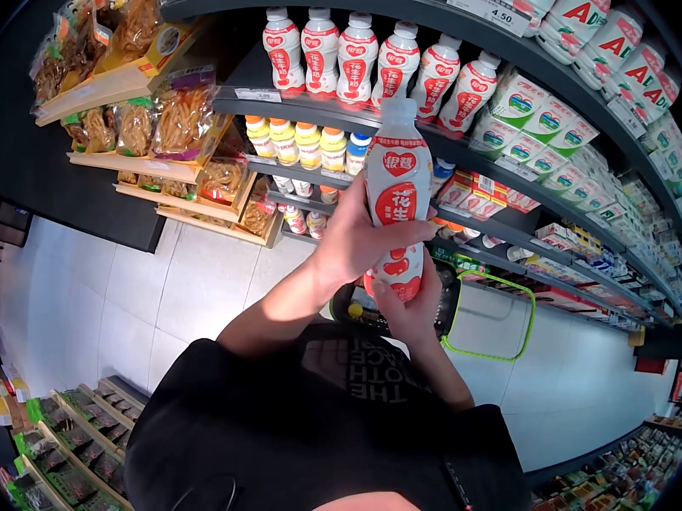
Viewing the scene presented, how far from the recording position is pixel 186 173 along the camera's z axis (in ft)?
1.804

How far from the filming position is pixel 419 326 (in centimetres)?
27.8

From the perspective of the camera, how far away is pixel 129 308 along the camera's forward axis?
121.9 centimetres

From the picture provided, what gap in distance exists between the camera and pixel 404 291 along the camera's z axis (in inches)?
10.60

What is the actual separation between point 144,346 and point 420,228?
1.682 meters

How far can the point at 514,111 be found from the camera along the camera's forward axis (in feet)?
1.009

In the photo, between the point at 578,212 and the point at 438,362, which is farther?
the point at 578,212

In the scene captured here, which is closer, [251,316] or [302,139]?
[251,316]

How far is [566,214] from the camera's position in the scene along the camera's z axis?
0.495m

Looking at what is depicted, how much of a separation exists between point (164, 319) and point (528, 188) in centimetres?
176.4

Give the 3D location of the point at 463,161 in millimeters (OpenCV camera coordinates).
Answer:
(277, -212, 519)

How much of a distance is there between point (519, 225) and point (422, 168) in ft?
2.282

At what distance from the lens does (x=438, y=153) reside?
0.549 m

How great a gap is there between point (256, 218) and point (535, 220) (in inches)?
48.19

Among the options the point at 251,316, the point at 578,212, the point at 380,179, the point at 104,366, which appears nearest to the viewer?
the point at 380,179

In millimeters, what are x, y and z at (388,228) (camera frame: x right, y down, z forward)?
(42, -24, 232)

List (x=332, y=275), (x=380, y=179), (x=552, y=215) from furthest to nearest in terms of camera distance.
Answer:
(x=552, y=215) → (x=332, y=275) → (x=380, y=179)

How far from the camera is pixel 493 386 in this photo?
126.5cm

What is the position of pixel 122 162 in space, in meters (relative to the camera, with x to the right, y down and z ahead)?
(-0.611, -0.269, 0.512)

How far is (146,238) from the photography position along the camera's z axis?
47.44 inches

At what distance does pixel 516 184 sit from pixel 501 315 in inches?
45.85

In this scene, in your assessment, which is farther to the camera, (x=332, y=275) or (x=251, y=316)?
(x=251, y=316)

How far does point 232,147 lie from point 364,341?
0.786 m
